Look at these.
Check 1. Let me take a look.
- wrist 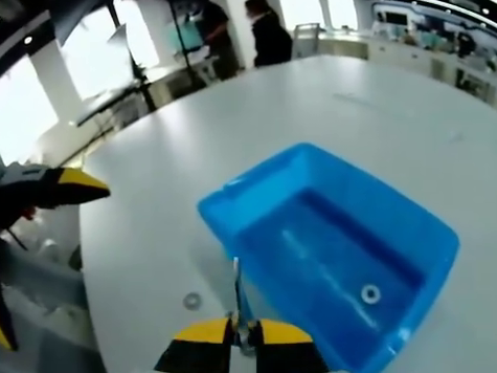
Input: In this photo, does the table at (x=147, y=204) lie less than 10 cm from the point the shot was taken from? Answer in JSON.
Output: {"value": false}
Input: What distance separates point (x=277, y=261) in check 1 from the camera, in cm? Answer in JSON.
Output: {"value_cm": 17.8}
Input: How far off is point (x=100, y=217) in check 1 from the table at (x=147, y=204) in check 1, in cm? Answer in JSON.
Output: {"value_cm": 9.2}
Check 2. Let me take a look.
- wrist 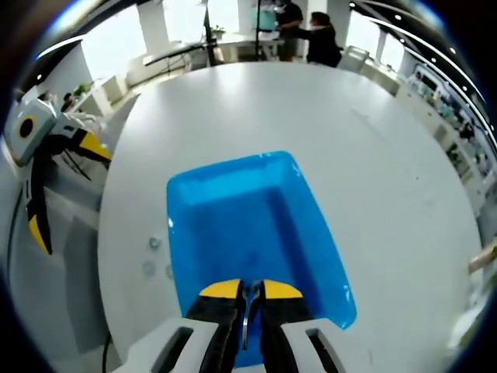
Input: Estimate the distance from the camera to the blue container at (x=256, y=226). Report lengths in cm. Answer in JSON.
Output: {"value_cm": 17.7}
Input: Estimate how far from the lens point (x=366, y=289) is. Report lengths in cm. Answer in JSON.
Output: {"value_cm": 13.9}
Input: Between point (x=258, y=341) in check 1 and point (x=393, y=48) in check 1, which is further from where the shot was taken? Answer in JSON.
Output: {"value": "point (x=393, y=48) in check 1"}
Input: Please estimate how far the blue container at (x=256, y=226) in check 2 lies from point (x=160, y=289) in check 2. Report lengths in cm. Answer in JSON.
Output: {"value_cm": 13.2}
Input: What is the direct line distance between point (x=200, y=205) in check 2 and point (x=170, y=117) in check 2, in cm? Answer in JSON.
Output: {"value_cm": 24.2}
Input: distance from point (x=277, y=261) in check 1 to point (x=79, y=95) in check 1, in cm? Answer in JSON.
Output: {"value_cm": 388.3}
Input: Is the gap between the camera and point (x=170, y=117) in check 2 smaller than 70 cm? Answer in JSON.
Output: {"value": true}
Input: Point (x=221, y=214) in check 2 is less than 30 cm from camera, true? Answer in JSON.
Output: {"value": true}
